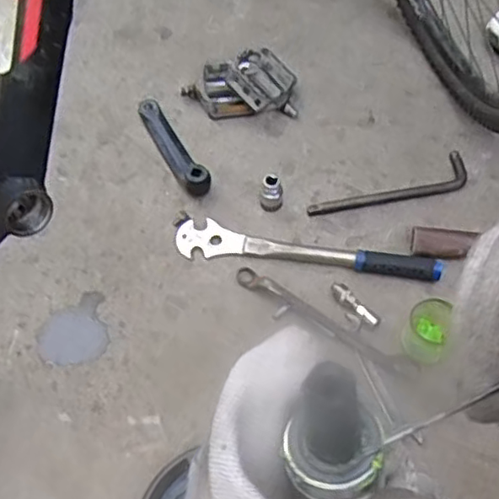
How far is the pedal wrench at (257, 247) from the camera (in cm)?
84.9
